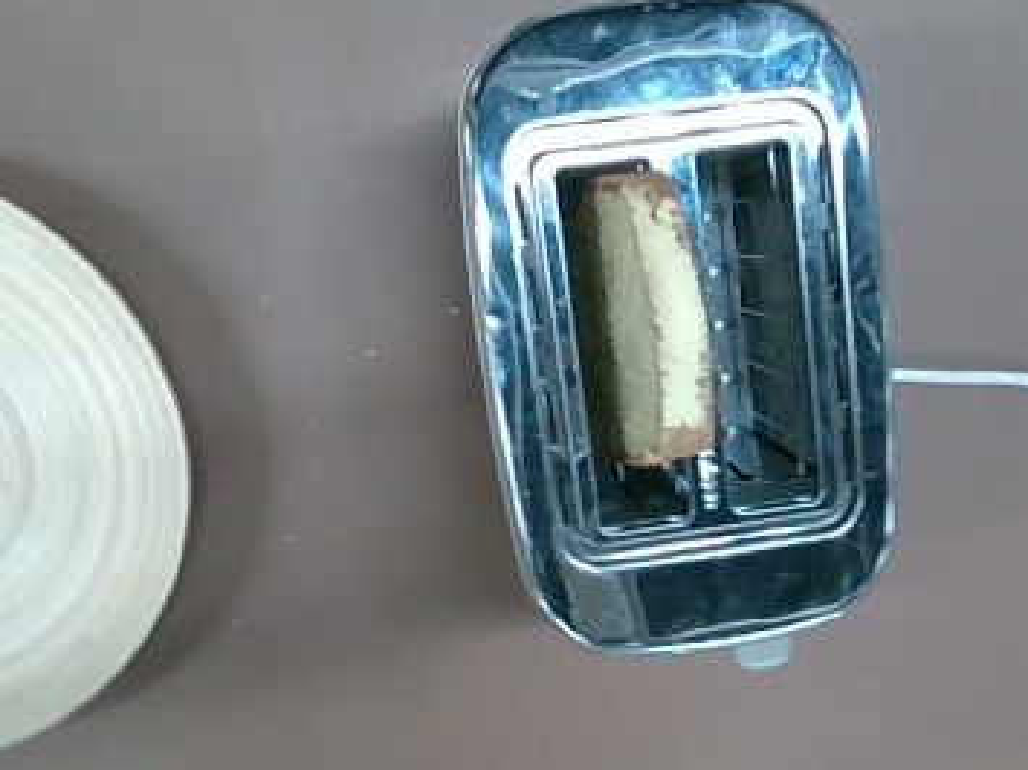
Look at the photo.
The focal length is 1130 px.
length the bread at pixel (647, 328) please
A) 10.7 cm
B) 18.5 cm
A) 10.7 cm

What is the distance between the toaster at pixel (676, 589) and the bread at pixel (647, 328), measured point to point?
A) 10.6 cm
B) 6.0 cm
A) 10.6 cm

